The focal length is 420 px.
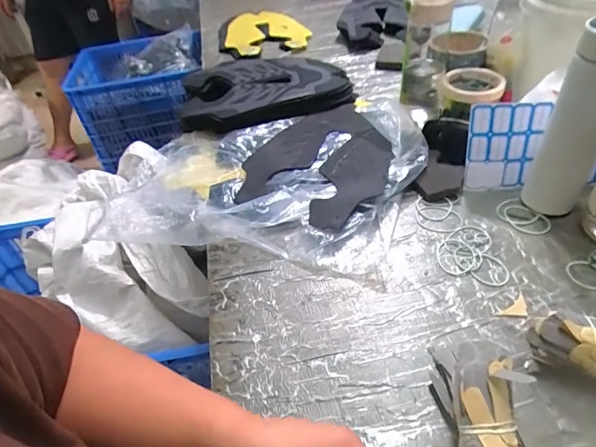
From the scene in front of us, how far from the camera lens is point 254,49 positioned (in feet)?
3.239

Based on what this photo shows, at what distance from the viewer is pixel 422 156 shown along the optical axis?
608 mm

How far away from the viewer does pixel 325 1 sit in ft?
4.039

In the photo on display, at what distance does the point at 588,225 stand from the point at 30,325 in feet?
1.947

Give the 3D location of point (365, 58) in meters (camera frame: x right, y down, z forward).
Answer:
(0.154, -0.377, 0.965)

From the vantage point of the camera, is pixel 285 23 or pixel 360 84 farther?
pixel 285 23

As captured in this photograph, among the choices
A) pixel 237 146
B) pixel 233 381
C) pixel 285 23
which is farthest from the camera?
pixel 285 23

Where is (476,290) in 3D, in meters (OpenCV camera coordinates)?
(0.201, 0.075, 0.476)

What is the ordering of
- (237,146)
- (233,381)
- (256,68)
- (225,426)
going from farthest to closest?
(256,68) → (237,146) → (233,381) → (225,426)

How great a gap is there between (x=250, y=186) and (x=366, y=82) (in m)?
0.409

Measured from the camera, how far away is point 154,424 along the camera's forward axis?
31.0 centimetres

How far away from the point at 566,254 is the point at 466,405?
0.264 meters

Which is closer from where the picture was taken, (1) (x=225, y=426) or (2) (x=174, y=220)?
(1) (x=225, y=426)

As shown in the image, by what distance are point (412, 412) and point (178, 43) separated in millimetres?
1664

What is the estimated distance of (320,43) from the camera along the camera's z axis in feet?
3.317

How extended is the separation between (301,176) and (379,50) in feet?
1.781

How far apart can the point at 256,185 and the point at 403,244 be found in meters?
0.222

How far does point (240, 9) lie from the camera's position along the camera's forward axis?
1.226 meters

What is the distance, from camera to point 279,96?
2.395 ft

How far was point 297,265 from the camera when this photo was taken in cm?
53.0

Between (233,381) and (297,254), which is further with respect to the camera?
(297,254)

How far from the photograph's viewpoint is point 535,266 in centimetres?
49.2

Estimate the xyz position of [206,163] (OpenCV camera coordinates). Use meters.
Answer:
(-0.148, -0.097, 0.681)
